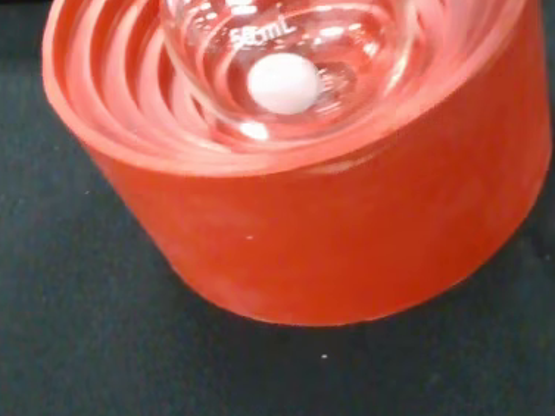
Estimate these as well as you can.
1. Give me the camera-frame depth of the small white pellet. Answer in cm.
16.2
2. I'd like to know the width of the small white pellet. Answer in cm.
1.3
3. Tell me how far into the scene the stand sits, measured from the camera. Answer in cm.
15.1
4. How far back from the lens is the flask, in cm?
16.0
